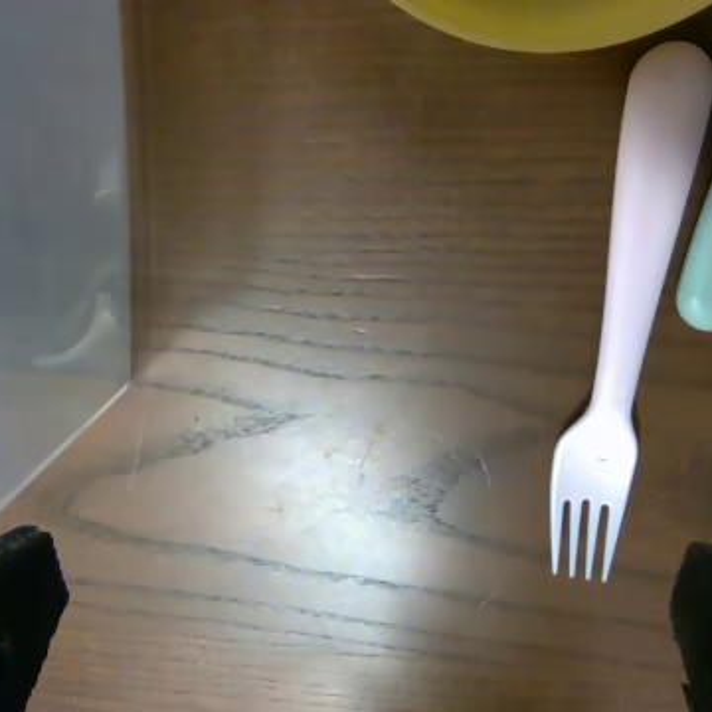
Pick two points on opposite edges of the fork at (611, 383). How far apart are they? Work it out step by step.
Real size ≈ 16.7 cm
Endpoints: (573, 576), (679, 42)
Apparent size = √((679 − 573)² + (576 − 42)²) = 544 px
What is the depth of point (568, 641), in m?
0.231
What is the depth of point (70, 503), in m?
0.244
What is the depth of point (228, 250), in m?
0.205
